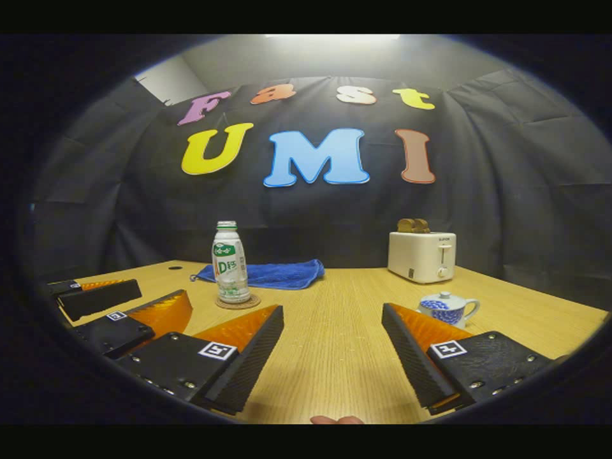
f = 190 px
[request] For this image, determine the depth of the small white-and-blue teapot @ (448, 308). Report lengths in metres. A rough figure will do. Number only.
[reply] 0.16
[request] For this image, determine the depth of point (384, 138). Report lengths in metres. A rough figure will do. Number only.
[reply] 0.63
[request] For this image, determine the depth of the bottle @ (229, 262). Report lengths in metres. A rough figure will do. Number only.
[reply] 0.33
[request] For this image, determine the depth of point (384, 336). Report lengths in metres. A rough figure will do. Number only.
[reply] 0.21
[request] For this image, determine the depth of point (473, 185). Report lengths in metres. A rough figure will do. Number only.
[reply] 0.57
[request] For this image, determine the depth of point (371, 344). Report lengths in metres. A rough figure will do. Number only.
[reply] 0.19
